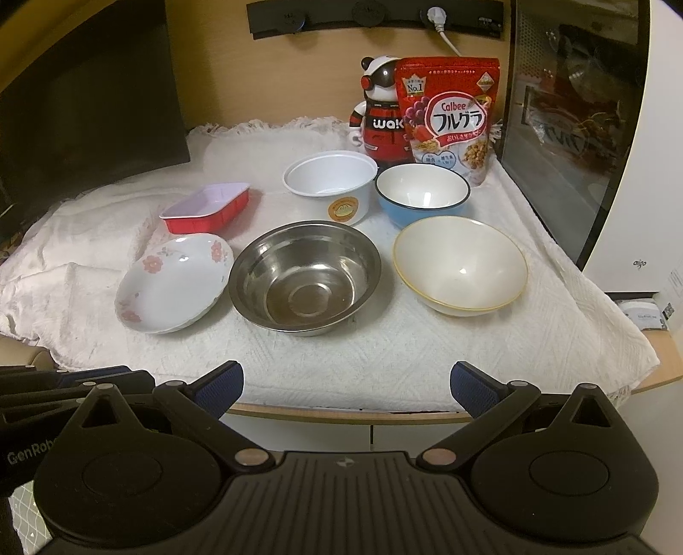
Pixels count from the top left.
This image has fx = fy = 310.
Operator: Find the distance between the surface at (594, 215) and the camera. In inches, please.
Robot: 11.2 in
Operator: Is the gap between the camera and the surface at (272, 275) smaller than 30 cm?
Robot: nope
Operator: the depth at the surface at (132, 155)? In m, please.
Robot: 0.549 m
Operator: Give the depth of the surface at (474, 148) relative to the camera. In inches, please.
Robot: 19.9 in
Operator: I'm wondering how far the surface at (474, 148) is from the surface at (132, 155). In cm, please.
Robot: 71.4 cm
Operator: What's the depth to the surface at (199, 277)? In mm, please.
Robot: 423 mm
